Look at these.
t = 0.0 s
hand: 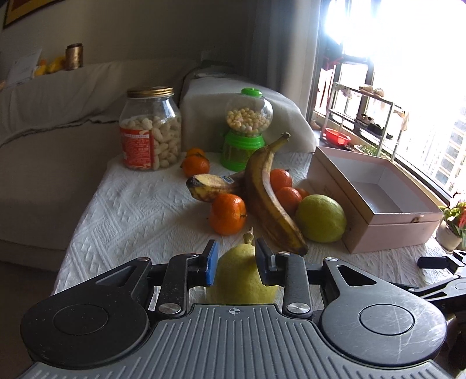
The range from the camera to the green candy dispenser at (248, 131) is 36 cm.
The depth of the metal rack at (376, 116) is 179 cm.
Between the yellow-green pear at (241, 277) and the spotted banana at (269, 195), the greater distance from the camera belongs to the spotted banana.
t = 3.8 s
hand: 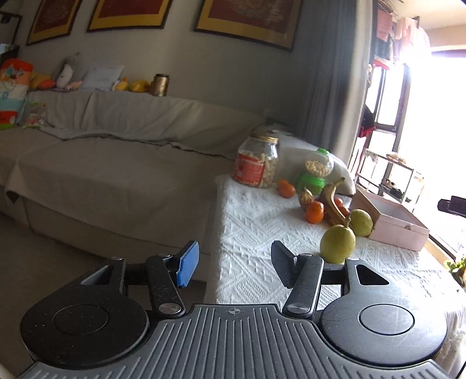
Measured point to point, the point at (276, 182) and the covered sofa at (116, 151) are 67 cm apart.
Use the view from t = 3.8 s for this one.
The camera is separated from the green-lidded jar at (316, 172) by 58 cm.
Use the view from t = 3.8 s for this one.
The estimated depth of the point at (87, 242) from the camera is 71 cm.
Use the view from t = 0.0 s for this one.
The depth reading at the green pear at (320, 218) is 24 cm.
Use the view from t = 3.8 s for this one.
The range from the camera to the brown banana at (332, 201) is 47 cm.
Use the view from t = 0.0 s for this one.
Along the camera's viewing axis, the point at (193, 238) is 25 cm out.
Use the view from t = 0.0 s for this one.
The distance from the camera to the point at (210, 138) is 42 cm.
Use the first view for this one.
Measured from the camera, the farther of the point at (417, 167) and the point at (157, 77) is the point at (417, 167).
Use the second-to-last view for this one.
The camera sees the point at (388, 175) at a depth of 39 cm.
